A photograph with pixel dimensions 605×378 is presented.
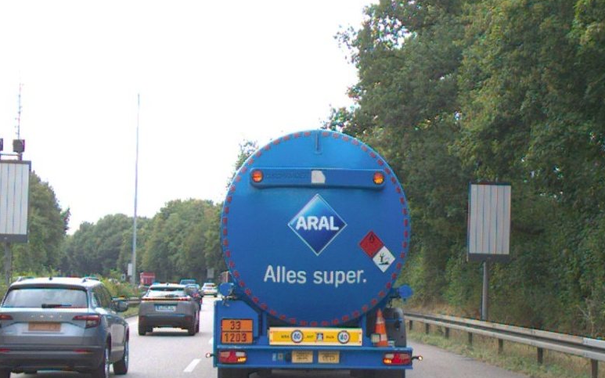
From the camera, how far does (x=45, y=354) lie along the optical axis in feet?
57.4

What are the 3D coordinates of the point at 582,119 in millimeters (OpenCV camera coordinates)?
(5002, -1172, 22652)

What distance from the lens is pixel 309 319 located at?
15038mm

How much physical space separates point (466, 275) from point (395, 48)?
12831 mm

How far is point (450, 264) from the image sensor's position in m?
59.6

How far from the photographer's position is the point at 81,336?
58.2 feet

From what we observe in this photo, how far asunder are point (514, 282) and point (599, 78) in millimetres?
20450

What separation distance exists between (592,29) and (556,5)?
353 centimetres

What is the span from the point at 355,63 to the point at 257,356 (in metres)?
33.1

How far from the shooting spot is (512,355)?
27591 millimetres

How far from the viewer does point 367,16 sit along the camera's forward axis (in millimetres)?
44336

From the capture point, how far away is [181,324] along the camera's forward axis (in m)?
37.7

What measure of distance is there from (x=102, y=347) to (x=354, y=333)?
528 cm

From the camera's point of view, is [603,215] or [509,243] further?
[509,243]

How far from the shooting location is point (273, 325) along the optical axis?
616 inches

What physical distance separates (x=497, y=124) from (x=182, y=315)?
14.5 meters

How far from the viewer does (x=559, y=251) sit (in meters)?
37.2

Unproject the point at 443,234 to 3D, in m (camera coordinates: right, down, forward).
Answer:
(6.50, 1.99, 58.31)

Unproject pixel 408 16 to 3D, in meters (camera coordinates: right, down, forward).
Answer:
(3.63, -5.59, 43.59)

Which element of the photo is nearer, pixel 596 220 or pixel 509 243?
pixel 596 220
